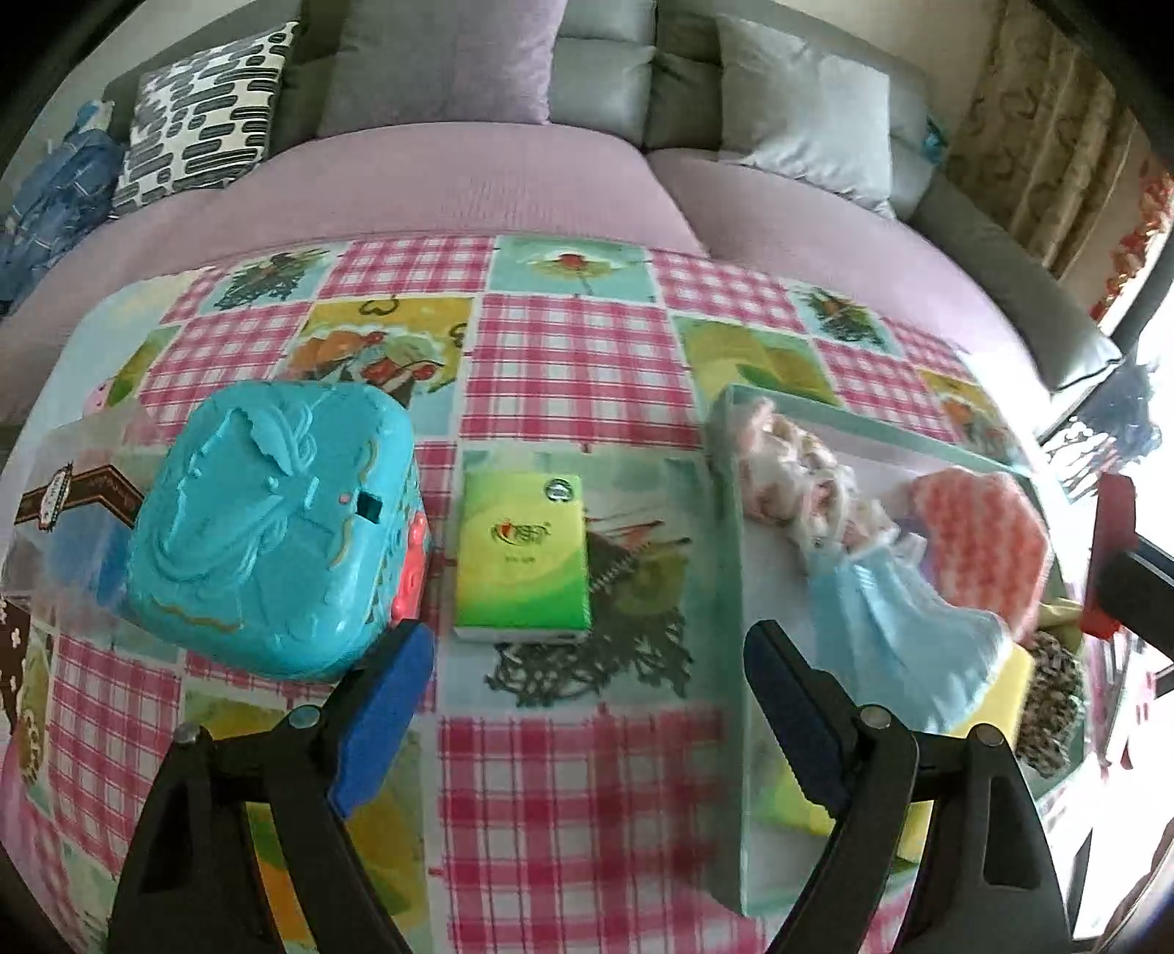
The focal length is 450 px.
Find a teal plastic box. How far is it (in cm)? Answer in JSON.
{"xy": [270, 528], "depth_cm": 8.2}
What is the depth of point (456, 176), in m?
0.387
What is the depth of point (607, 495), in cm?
20.3
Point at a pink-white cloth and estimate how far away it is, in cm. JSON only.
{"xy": [785, 469], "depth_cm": 18.5}
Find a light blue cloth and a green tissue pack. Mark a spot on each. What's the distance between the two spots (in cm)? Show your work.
Light blue cloth: pixel (903, 624), depth ≈ 13.2 cm
Green tissue pack: pixel (520, 558), depth ≈ 15.7 cm
Offset in the image plane ≈ 14.3 cm
Depth offset = 15.7 - 13.2 = 2.5 cm
Distance = sqrt(offset in the image plane^2 + depth offset^2) = sqrt(14.3^2 + 2.5^2) = 14.5 cm
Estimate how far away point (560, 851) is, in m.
0.125
